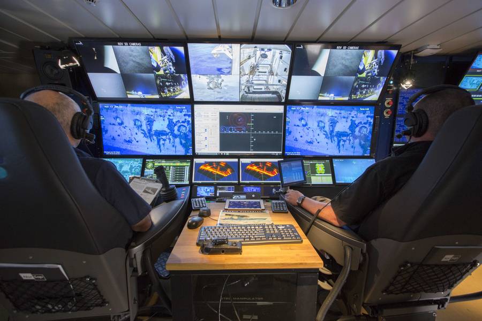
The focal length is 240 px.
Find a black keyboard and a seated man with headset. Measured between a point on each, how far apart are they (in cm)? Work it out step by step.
Black keyboard: at (250, 234), depth ≈ 102.0 cm
Seated man with headset: at (394, 163), depth ≈ 94.1 cm
Offset across the image ≈ 63.1 cm
Depth offset = 102.0 − 94.1 = 7.9 cm
Total distance = √(offset across the image² + depth offset²) = √(63.1² + 7.9²) = 63.6 cm
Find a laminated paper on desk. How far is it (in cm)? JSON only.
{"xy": [244, 220], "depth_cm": 118.4}
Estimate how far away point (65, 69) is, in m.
1.497
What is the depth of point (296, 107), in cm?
162.0
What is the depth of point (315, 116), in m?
1.634
